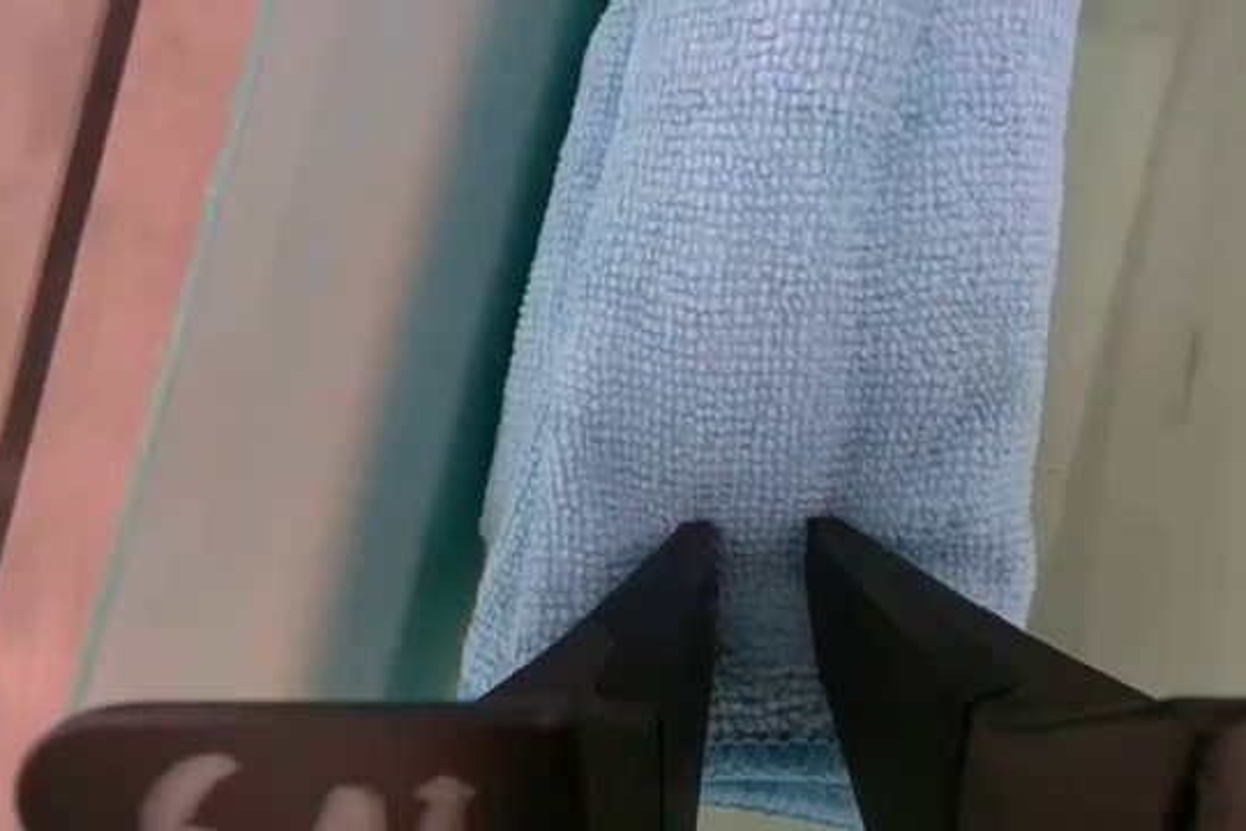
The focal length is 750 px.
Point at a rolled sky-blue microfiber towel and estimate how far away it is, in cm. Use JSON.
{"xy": [794, 301], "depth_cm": 10.0}
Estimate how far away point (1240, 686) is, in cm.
10.1
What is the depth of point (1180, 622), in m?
0.104
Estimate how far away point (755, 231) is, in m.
0.099
